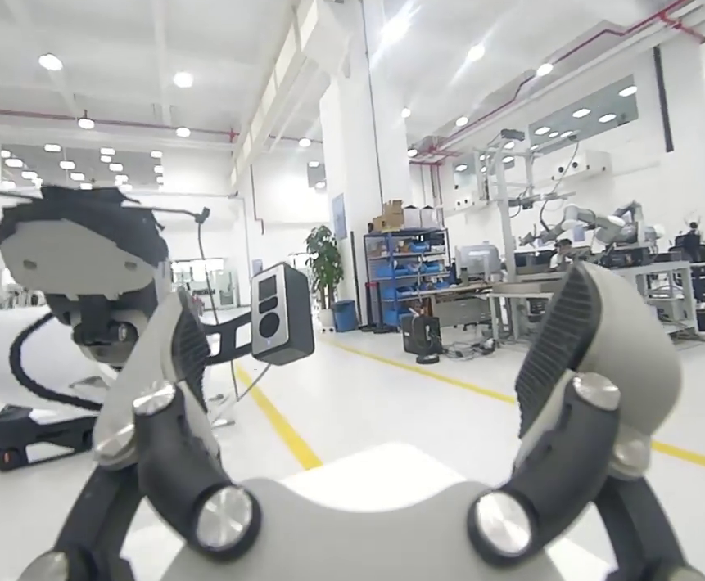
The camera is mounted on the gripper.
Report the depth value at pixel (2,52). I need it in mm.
Estimated at 5335 millimetres.
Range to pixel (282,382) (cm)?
Maybe 373.3 centimetres.
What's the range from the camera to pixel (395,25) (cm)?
I'd estimate 523.3 centimetres.
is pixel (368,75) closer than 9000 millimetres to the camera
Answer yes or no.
yes
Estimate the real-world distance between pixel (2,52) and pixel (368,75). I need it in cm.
I'd say 543.1 centimetres.
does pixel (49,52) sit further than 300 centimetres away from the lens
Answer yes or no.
yes
